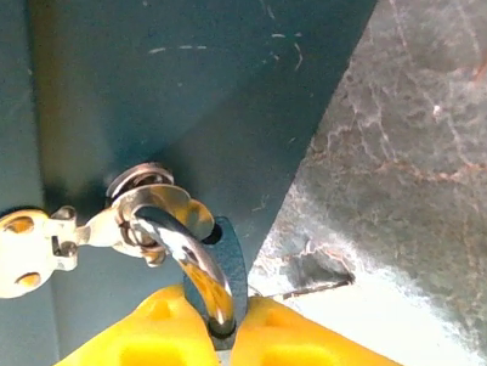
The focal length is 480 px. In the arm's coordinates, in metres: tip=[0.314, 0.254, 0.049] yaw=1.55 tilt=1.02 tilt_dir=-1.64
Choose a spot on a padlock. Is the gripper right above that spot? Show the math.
Padlock: at (181, 240)
Where the gripper would land: (347, 268)
Gap right in the picture ≈ 0.000 m
Gap up in the picture ≈ 0.022 m
Picture right, in the arm's axes = (cos(yaw), sin(yaw)) = (cos(1.55), sin(1.55)) = (0.021, 1.000)
Picture up, in the arm's axes = (-sin(yaw), cos(yaw)) = (-1.000, 0.021)
Move = gap right × picture right + gap up × picture up = 0.000 × (0.021, 1.000) + 0.022 × (-1.000, 0.021) = (-0.022, 0.000) m
Target = tip + move = (0.314, 0.254) + (-0.022, 0.000) = (0.292, 0.254) m
Distance to move = √((-0.022)² + 0.000²) = 0.022 m
Lined up (within 0.02 m)? 0.022 ≥ 0.02, so no
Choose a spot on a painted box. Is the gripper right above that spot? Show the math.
Painted box: at (202, 13)
Where the gripper would land: (347, 268)
Gap right in the picture ≈ -0.003 m
Gap up in the picture ≈ 0.059 m
Picture right, in the arm's axes = (cos(yaw), sin(yaw)) = (cos(1.55), sin(1.55)) = (0.021, 1.000)
Picture up, in the arm's axes = (-sin(yaw), cos(yaw)) = (-1.000, 0.021)
Move = gap right × picture right + gap up × picture up = -0.003 × (0.021, 1.000) + 0.059 × (-1.000, 0.021) = (-0.059, -0.002) m
Target = tip + move = (0.314, 0.254) + (-0.059, -0.002) = (0.255, 0.252) m
Distance to move = √((-0.059)² + (-0.002)²) = 0.059 m
Lined up (within 0.02 m)? 0.059 ≥ 0.02, so no
